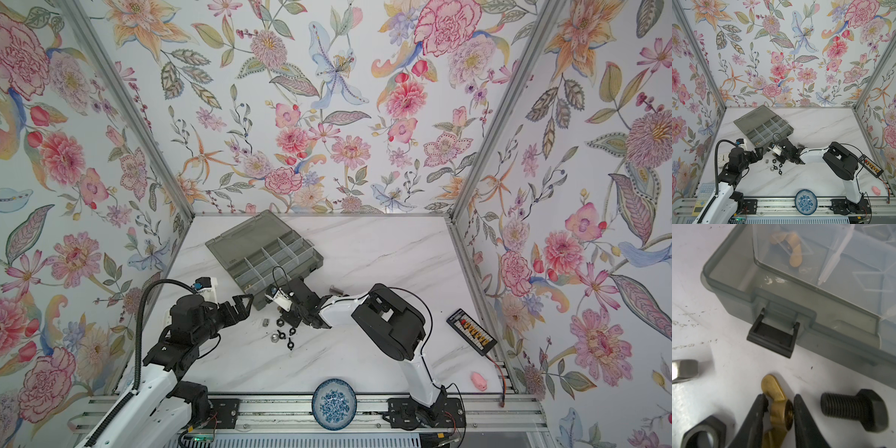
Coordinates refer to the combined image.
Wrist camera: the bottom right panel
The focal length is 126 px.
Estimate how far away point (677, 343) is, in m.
0.106
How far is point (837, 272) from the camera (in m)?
0.108
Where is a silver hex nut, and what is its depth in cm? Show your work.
Position in the image: (676, 372)
Edges: (674, 360), (677, 382)
Size in pixels = sqrt((677 - 674)^2 + (382 - 360)^2) = 22 px
True size ≈ 1.4 cm
Distance = focal length * true size / size in pixels = 126 * 1.4 / 22 = 8.0 cm
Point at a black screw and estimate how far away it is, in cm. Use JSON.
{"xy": [855, 410], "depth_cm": 9.0}
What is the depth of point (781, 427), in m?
0.085
